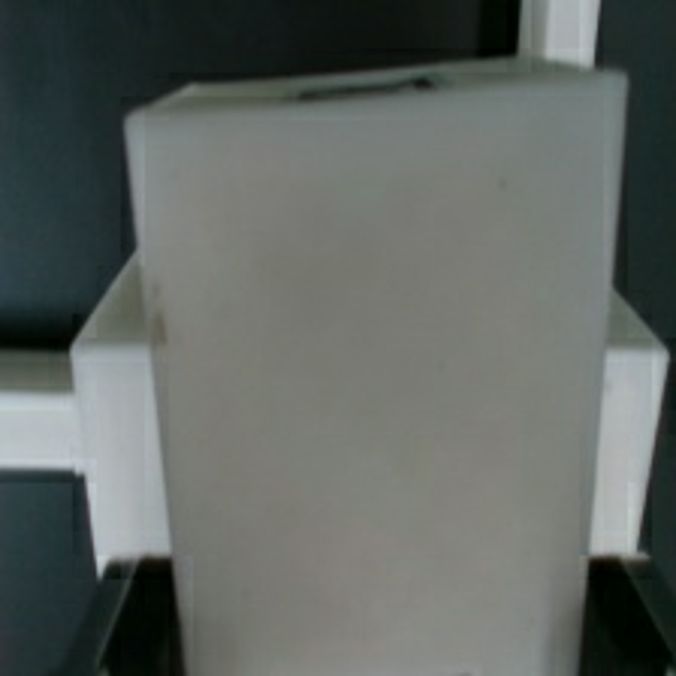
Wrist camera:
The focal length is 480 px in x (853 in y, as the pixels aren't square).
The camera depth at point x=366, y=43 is 0.213m.
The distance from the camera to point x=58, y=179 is 0.221m.
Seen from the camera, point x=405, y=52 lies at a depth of 0.214m.
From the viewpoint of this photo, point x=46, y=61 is 0.212m away.
